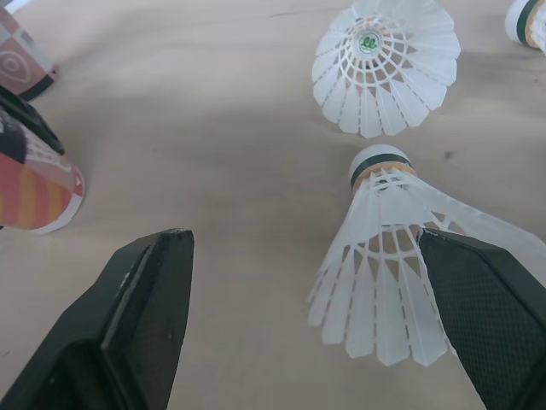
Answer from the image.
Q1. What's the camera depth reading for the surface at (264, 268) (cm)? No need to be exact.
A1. Seen from the camera, the surface at (264, 268) lies at a depth of 14 cm.

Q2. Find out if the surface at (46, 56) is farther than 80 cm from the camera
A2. nope

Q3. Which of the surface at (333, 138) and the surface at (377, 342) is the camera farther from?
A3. Of the surface at (333, 138) and the surface at (377, 342), the more distant from the viewpoint is the surface at (333, 138).

